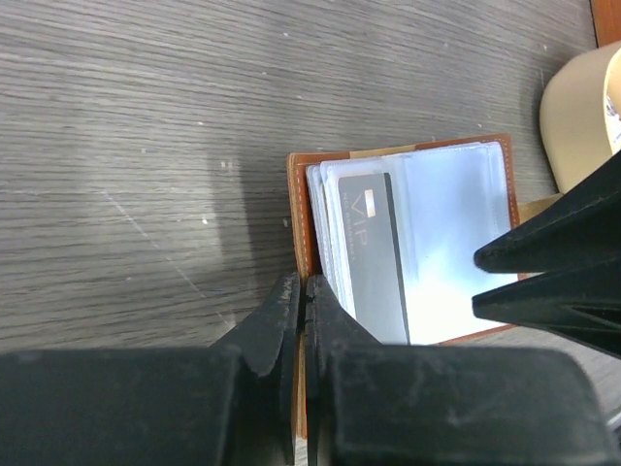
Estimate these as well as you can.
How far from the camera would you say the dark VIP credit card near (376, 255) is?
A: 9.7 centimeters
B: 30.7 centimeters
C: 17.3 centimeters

C

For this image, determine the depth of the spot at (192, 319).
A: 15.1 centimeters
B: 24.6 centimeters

A

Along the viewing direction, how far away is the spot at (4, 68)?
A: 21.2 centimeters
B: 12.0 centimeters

B

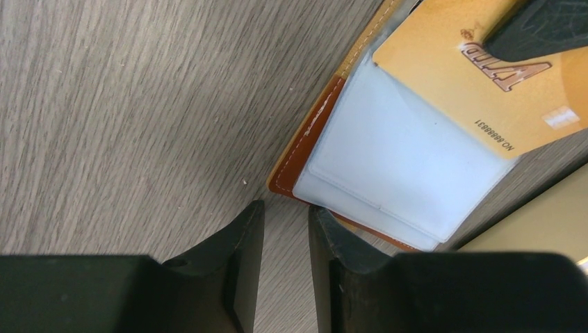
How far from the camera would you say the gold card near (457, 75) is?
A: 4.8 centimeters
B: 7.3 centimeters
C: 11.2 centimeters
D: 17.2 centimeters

C

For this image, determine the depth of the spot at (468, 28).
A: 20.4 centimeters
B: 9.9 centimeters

B

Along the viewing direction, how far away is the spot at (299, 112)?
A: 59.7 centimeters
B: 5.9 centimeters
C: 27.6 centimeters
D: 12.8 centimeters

D

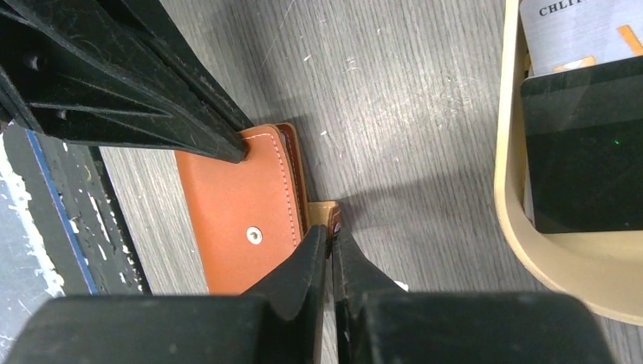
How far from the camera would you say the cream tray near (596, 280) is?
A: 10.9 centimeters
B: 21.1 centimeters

A

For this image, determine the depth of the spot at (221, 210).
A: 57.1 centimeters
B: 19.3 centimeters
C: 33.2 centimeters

B

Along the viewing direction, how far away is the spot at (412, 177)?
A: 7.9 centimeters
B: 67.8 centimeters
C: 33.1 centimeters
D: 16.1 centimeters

D

